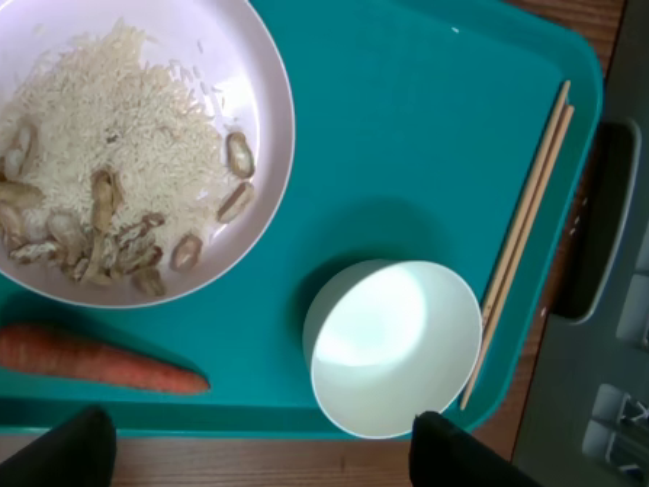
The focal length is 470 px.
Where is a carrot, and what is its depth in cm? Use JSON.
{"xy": [32, 349], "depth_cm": 24.6}
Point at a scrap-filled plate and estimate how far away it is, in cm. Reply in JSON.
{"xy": [128, 80], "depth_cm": 24.4}
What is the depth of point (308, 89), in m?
0.281
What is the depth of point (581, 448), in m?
0.346
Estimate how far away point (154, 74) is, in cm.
24.7
